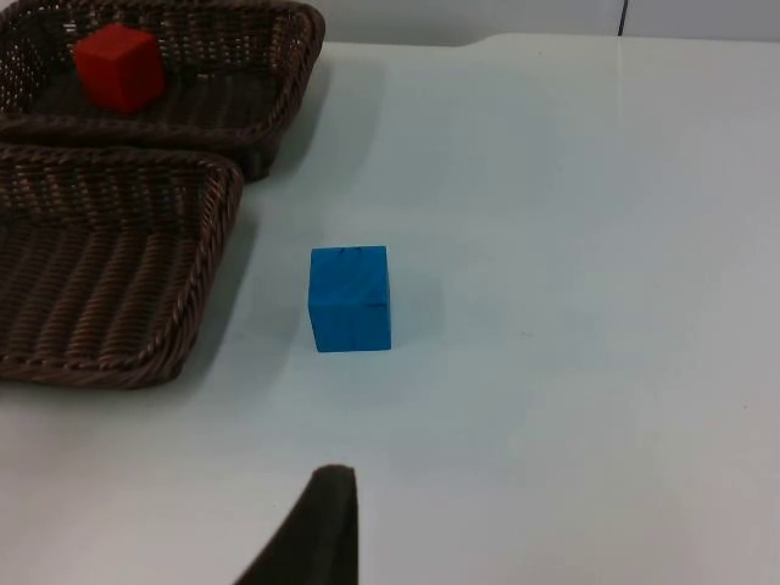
To crop away whatever lies beyond the blue cube located at [347, 277], on the side opposite the red cube located at [117, 60], which edge of the image would you trim, left or right?
Right
If the red cube located at [117, 60] were nudged slightly to the left from the camera's view, would the red cube located at [117, 60] and the blue cube located at [347, 277] end up further apart or closer together?
Further apart
